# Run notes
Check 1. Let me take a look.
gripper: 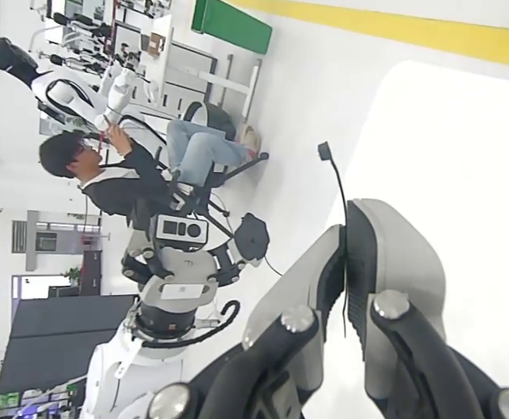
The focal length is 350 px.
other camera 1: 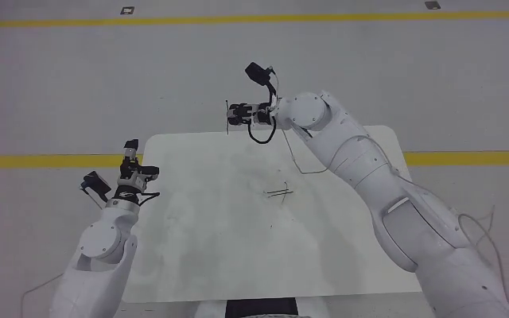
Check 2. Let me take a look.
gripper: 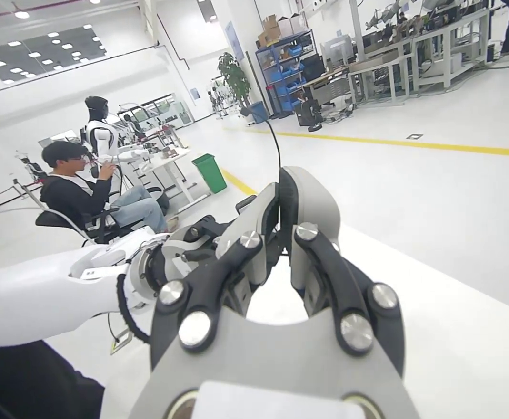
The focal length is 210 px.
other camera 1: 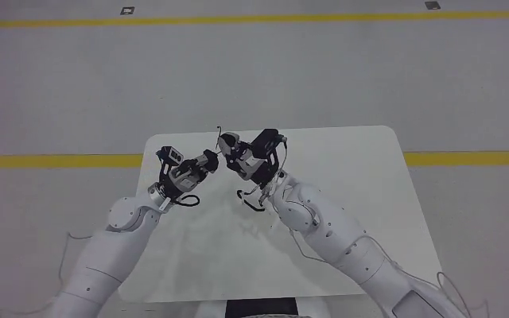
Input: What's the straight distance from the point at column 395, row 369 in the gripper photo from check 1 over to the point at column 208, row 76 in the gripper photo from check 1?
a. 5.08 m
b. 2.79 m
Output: b.
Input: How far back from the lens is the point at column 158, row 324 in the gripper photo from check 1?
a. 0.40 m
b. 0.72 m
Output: a.
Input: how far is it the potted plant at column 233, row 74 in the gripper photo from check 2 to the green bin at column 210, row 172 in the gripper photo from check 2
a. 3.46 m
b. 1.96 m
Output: a.
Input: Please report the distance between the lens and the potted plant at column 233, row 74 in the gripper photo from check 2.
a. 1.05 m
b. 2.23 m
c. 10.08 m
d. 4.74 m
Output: d.
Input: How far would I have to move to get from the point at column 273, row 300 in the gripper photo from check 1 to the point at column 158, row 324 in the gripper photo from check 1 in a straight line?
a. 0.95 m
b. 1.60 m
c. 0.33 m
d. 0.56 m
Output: c.
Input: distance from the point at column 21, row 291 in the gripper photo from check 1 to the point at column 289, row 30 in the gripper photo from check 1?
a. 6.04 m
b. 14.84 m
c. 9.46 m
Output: a.
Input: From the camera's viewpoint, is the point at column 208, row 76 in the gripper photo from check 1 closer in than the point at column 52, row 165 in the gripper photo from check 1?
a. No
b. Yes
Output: a.
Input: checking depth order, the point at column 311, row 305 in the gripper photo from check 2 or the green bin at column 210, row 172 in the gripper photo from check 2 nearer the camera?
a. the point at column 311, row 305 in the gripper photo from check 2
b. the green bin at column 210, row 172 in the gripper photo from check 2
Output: a.
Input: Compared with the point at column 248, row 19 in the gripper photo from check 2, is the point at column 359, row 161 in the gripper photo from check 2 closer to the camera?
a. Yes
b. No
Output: a.
